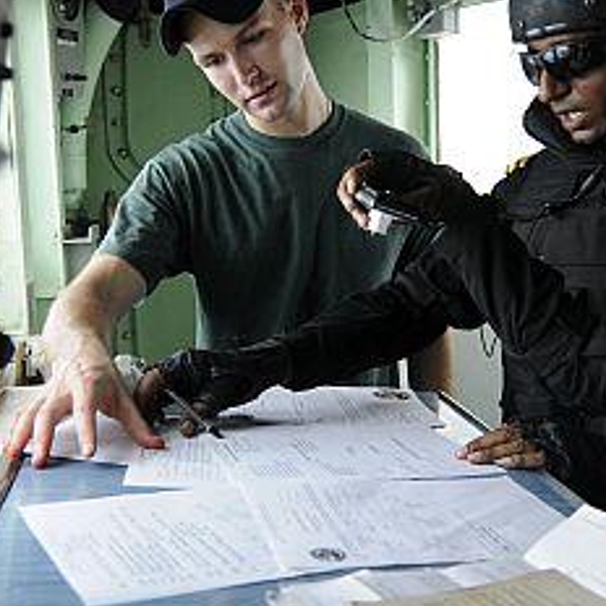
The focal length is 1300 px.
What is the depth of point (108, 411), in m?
1.348
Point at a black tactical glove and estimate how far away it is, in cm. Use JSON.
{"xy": [427, 189], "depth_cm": 147.1}
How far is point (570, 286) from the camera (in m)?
1.502
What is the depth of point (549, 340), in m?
1.435
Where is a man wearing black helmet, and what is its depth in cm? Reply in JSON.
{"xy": [565, 215], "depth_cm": 154.1}
